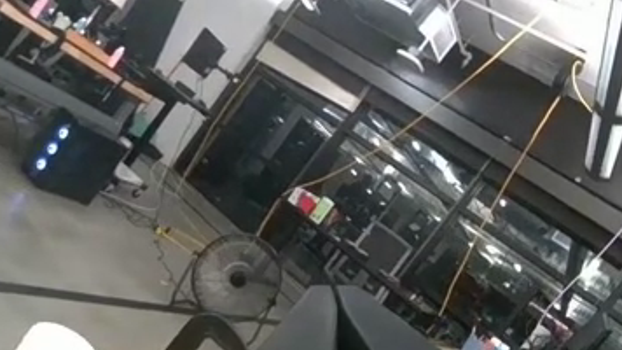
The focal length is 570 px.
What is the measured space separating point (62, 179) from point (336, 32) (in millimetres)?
2627

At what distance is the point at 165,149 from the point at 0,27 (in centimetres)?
207.1

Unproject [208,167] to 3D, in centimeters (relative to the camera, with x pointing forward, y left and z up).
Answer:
(505.2, 91.6, 6.5)

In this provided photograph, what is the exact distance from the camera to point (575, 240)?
4.002 metres

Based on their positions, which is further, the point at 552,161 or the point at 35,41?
the point at 552,161

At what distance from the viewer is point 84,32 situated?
3384mm

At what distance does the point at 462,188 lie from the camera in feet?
14.229

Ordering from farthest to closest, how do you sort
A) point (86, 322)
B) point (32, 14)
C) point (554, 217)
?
point (554, 217) → point (32, 14) → point (86, 322)

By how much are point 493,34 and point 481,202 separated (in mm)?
1218

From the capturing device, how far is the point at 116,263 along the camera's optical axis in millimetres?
3121

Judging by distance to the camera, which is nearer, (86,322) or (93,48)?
(86,322)

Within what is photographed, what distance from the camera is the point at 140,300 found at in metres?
2.905

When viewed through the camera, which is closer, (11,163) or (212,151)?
(11,163)

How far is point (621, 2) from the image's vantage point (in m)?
2.228

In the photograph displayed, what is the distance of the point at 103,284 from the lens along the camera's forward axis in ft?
9.092

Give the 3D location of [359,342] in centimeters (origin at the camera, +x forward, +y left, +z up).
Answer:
(8.4, -0.7, -2.5)

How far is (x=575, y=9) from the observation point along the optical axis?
11.052 feet

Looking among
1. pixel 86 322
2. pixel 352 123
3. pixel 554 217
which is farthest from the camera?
pixel 352 123

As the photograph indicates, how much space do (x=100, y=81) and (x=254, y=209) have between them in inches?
68.62

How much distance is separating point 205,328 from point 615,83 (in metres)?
2.634

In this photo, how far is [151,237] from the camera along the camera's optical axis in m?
3.915

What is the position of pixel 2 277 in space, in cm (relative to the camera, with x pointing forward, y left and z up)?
(219.2, 123.3, -40.9)

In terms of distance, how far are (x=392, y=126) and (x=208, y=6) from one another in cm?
177.8
